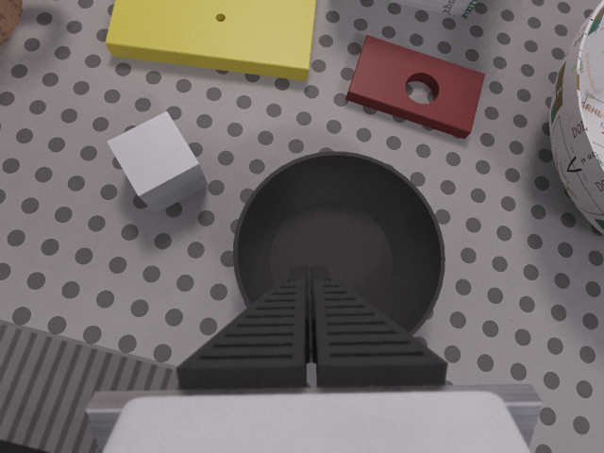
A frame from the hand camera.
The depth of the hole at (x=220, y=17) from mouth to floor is 0.4 cm.
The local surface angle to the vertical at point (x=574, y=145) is 10 degrees.
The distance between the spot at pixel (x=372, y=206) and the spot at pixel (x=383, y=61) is 8.0 cm.
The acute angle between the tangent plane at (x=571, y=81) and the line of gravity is 4 degrees.
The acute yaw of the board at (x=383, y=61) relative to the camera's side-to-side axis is 18 degrees.
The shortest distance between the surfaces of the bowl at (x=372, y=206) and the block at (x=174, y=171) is 2.7 cm.
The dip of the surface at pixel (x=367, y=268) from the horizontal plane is 0 degrees.
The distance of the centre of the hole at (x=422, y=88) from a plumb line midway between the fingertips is 12.6 cm.
